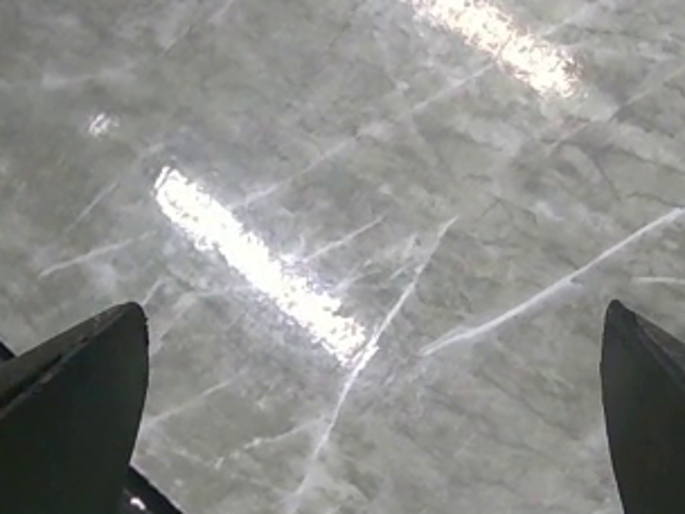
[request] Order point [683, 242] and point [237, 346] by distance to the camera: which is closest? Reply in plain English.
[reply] The closer one is point [683, 242].
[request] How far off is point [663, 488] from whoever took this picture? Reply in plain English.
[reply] About 11.1 cm from the camera.
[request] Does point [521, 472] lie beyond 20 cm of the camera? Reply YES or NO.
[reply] YES
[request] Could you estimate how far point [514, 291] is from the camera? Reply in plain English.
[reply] I'd say 30.2 cm.
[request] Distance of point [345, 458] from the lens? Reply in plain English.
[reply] It's roughly 31.8 cm from the lens.
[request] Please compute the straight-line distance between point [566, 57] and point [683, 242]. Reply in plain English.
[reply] It comes to 7.4 cm.
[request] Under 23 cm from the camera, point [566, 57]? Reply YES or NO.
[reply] NO
